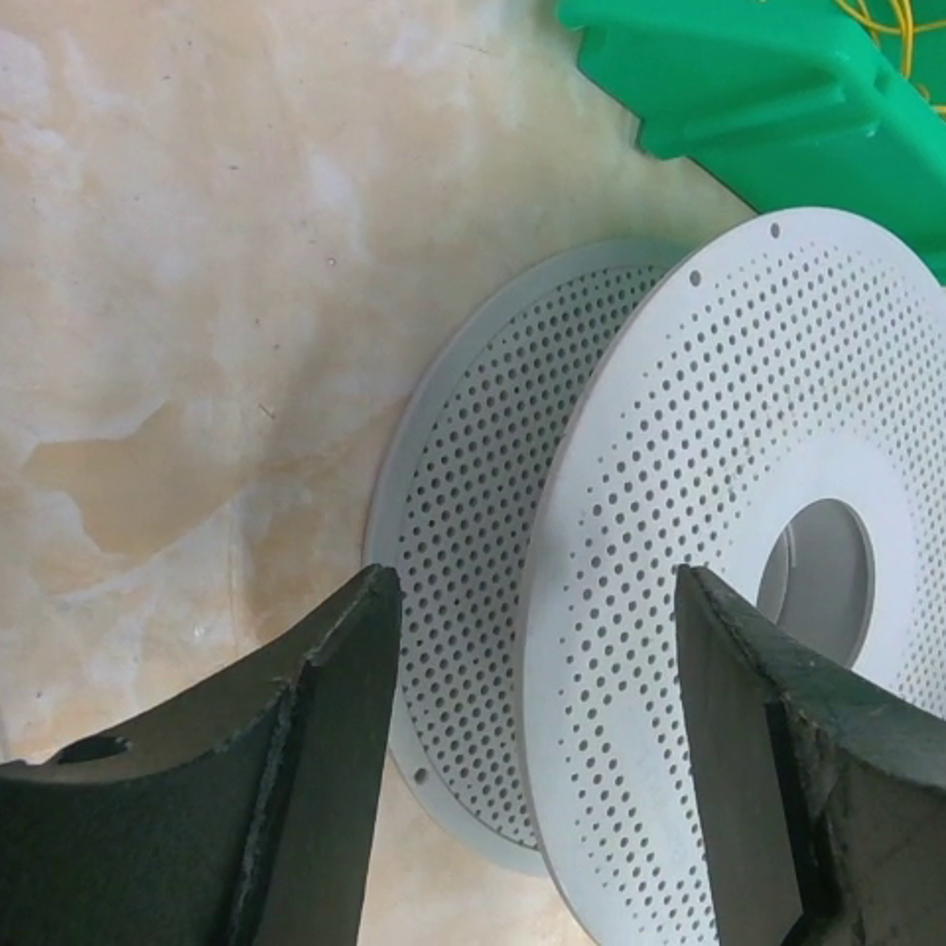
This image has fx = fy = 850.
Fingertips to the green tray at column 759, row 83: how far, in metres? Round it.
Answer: 0.14 m
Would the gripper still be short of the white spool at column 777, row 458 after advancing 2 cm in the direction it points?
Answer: yep
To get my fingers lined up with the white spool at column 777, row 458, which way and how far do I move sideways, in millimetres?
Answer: right 57 mm
